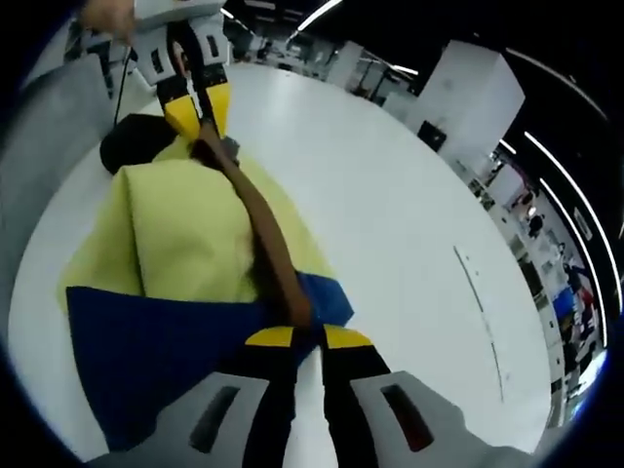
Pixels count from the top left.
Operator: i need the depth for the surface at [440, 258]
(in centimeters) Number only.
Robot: 24.5
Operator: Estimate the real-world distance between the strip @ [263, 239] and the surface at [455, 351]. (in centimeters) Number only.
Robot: 22.0
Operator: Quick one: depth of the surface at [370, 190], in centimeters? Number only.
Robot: 28.8
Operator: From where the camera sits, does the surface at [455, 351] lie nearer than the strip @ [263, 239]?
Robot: no
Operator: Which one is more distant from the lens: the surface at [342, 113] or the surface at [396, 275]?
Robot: surface at [342, 113]
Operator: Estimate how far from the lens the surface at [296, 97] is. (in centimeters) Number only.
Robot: 57.6
